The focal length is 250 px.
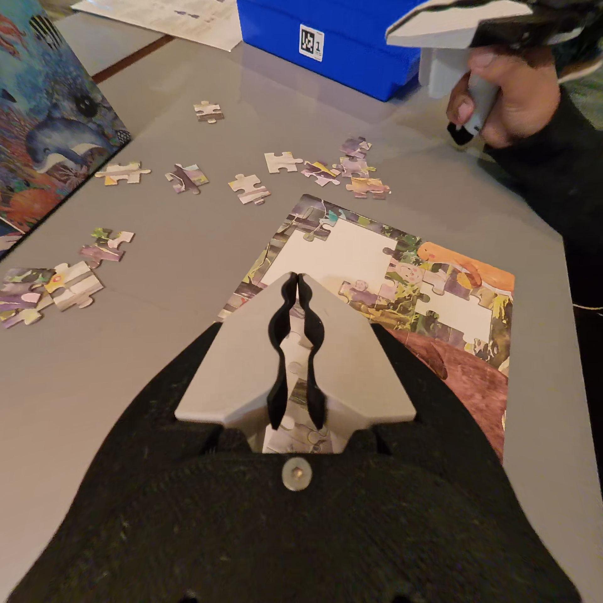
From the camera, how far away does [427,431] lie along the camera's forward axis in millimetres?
62

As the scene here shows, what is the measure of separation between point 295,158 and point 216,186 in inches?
3.83

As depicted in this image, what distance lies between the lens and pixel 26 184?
20.7cm

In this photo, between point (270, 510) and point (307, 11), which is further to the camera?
point (307, 11)

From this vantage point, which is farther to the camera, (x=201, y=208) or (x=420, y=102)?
(x=420, y=102)

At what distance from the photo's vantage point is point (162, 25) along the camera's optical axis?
16.30 inches

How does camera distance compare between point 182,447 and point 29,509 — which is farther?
point 29,509

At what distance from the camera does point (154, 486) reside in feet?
0.158

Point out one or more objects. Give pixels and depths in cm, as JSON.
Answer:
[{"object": "blue bin", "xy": [326, 42], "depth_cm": 34.9}, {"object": "partly built jigsaw board", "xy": [457, 375], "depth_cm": 18.8}]

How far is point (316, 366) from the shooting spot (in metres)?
0.078

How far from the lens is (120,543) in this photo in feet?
0.136

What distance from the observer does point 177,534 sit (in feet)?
0.139

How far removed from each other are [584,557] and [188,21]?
772mm

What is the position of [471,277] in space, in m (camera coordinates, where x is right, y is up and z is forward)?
(0.156, 0.022, 0.231)

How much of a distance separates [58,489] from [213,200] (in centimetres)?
23.6

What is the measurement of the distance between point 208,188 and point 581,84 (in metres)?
2.785

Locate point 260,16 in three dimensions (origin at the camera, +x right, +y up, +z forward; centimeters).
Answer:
(-6.1, 41.9, 37.1)

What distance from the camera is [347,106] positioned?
35.1cm
